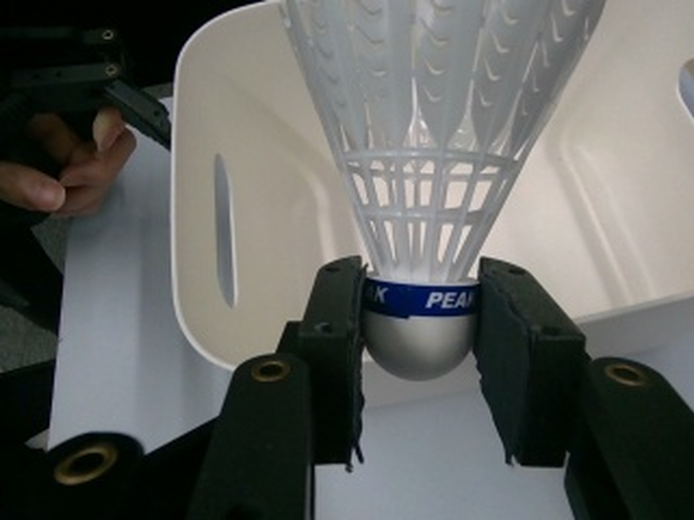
### How far does the camera sit from the spot at (x=274, y=267), in millimetres? Answer in JSON.
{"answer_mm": 286}

### How far does the camera sit from the spot at (x=345, y=148), in millimetres? Answer in JSON.
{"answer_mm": 85}

### How far does the camera sit from the spot at (x=419, y=124), in millimetres? Answer in JSON.
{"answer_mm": 76}

### How far does the camera sit from the spot at (x=293, y=386), in millimetres? Answer in JSON.
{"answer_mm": 66}

### How far does the camera sit from the spot at (x=79, y=315), in millimetres? Answer in JSON.
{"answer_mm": 336}

### How far does the camera sit from the spot at (x=302, y=395), in millimetres? Answer in JSON.
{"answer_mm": 64}

### So how far away from us is the spot at (x=476, y=345) in this picture, in millimetres? Answer in JSON.
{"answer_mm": 95}

